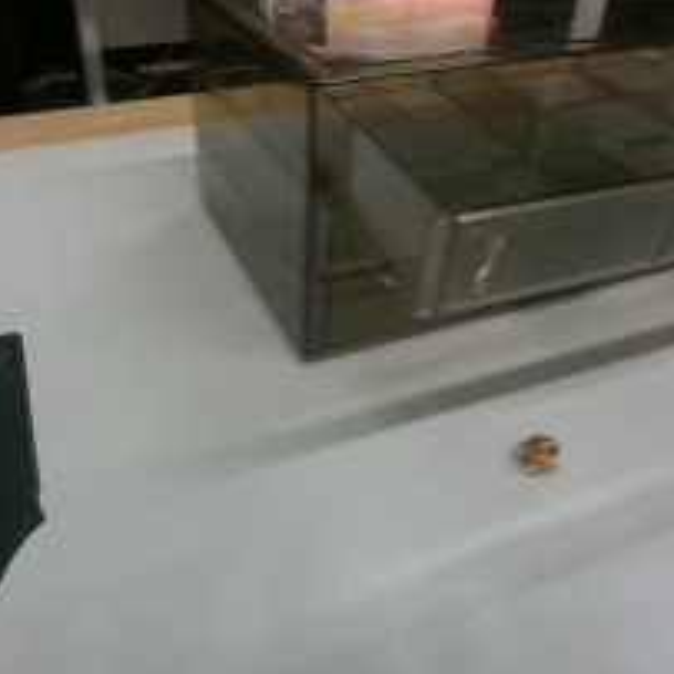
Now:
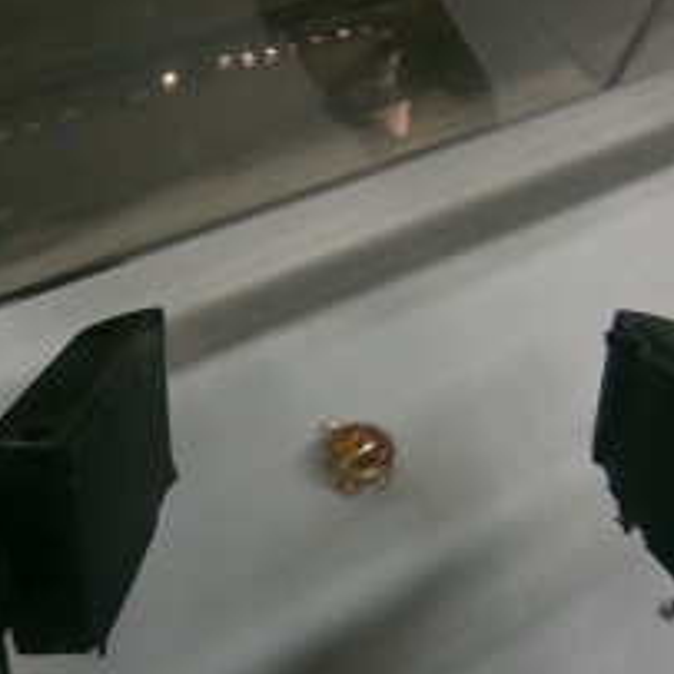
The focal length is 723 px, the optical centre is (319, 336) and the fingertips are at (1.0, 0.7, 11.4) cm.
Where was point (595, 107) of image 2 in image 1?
[642, 292]
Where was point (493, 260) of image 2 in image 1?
[599, 377]
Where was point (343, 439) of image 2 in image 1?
[532, 443]
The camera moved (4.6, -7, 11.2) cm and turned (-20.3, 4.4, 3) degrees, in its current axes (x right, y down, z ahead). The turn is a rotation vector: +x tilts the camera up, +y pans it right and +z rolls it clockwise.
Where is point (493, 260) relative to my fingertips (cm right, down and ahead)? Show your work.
Match in image 1: (599, 377)
Lens distortion: small
Without the rotation = (599, 377) rotated by (20.3, -4.4, -3) degrees = (543, 103)
Parallax in y = 103 - 260 = -157 px
Pixels from centre = 103 - 336 = -233 px
Depth = (focal length * move down - pixels from centre * move ahead) / parallax = (723 * (-7) - (-233) * 11.2) / (-157) = (-5061 - (-2609.6)) / (-157) = -2451.4 / (-157) = 15.6 cm
Right of the camera = (x - centre x) * depth / focal length = (493 - 319) * 15.6 / 723 = 3.8 cm
Down from the camera = (y - centre y) * depth / focal length = (260 - 336) * 15.6 / 723 = -1.6 cm
Offset = (right, down, depth) - fingertips = (3.8, -1.6, 15.6) - (1.0, 0.7, 11.4) = (2.8, -2.3, 4.2) cm
Between the fingers? no
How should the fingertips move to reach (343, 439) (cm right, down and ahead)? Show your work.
Match in image 1: (532, 443)
Lens distortion: small
Without the rotation = (532, 443) rotated by (20.3, -4.4, -3) degrees = (473, 174)
Parallax in y = 174 - 439 = -265 px
Pixels from centre = 174 - 336 = -162 px
Depth = (focal length * move down - pixels from centre * move ahead) / parallax = (723 * (-7) - (-162) * 11.2) / (-265) = (-5061 - (-1814.4)) / (-265) = -3246.6 / (-265) = 12.3 cm
Right of the camera = (x - centre x) * depth / focal length = (343 - 319) * 12.3 / 723 = 0.4 cm
Down from the camera = (y - centre y) * depth / focal length = (439 - 336) * 12.3 / 723 = 1.8 cm
Offset = (right, down, depth) - fingertips = (0.4, 1.8, 12.3) - (1.0, 0.7, 11.4) = (-0.6, 1.1, 0.9) cm
Between the fingers? maybe
